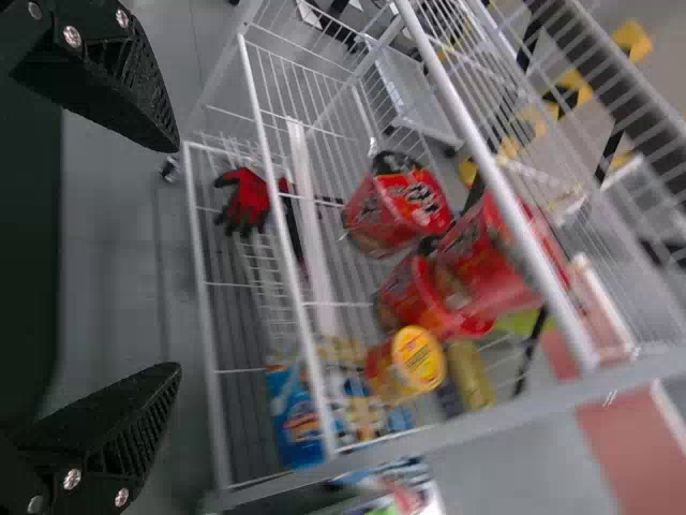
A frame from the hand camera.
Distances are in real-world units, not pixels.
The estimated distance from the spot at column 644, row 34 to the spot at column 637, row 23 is 0.06 m.
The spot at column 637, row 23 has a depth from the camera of 1.44 m.
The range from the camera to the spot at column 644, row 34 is 1.46 m.
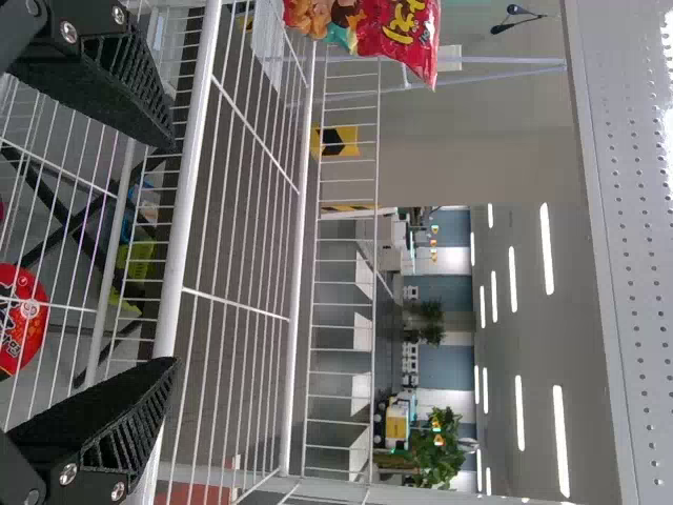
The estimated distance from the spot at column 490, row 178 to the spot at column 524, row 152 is 0.25 m.
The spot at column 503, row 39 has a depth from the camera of 1.66 m.
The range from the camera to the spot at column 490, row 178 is 1.92 m.
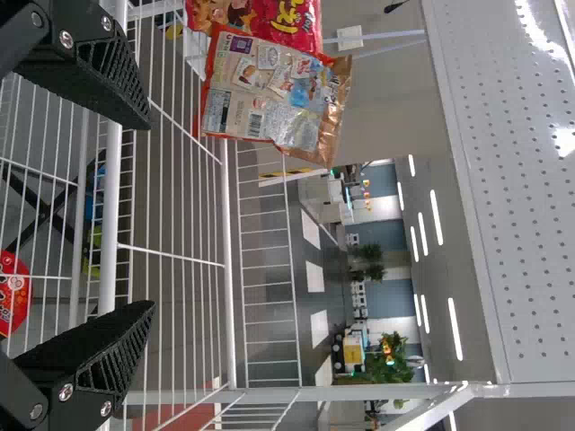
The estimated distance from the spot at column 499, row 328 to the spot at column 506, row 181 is 0.19 m.
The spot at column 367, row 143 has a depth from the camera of 2.03 m.
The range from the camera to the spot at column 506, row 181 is 0.47 m.
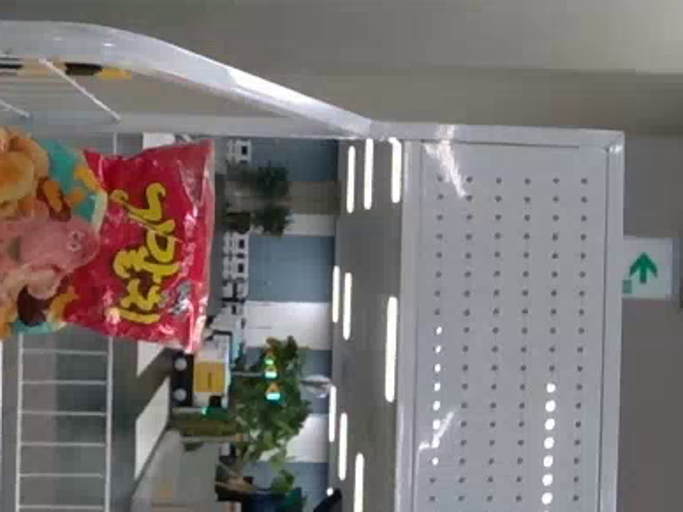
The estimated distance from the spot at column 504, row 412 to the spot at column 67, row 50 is 0.46 m.
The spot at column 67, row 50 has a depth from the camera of 0.31 m.
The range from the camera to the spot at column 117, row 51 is 0.32 m.
